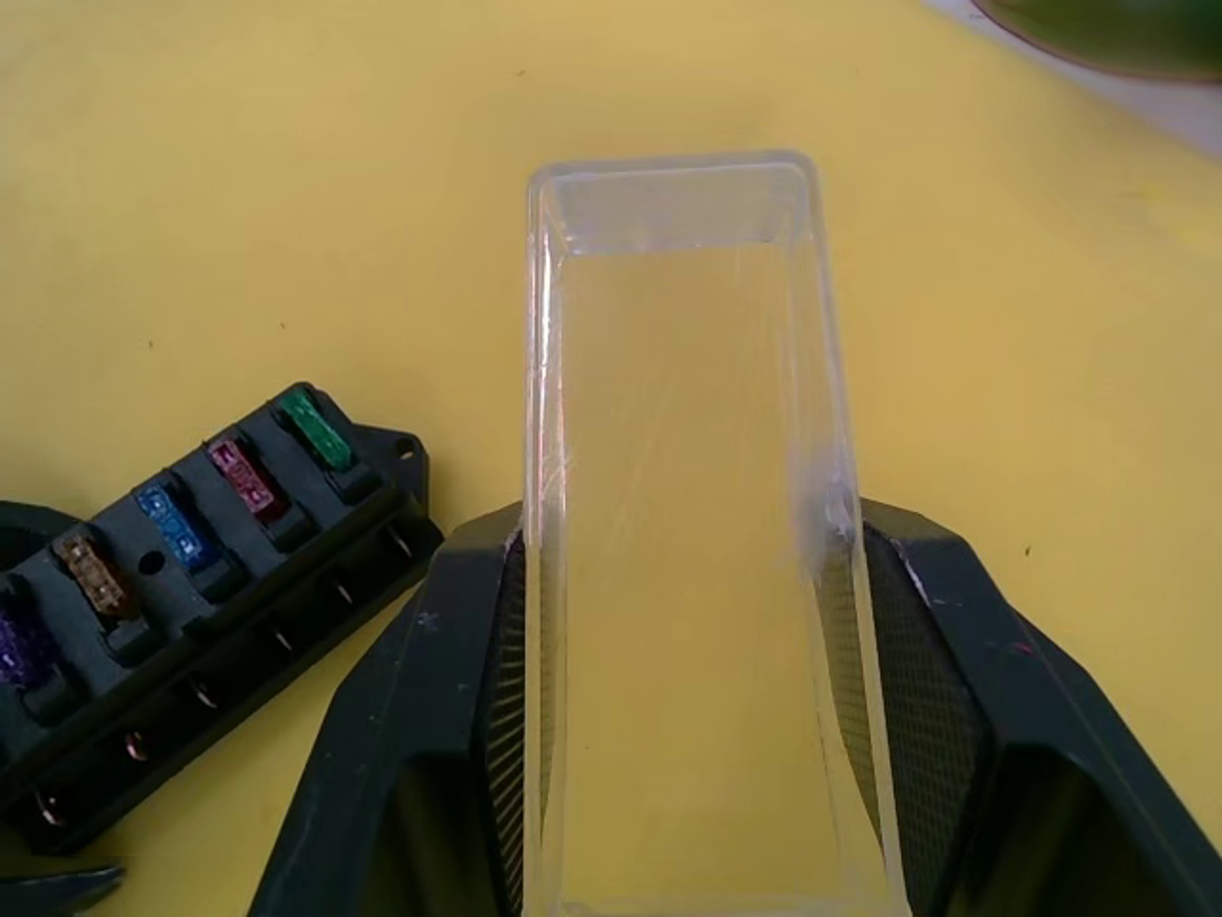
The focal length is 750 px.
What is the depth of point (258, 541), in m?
0.141
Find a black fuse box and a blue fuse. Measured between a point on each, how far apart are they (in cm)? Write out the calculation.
Black fuse box: at (184, 602), depth ≈ 13.5 cm
Blue fuse: at (193, 549), depth ≈ 13.7 cm
Difference in the image plane ≈ 1.0 cm
Depth difference = 13.7 - 13.5 = 0.2 cm
Straight-line distance = √(difference in the image plane² + depth difference²) = √(1.0² + 0.2²) = 1.0 cm
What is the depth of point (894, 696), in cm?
7.3
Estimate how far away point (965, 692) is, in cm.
6.1
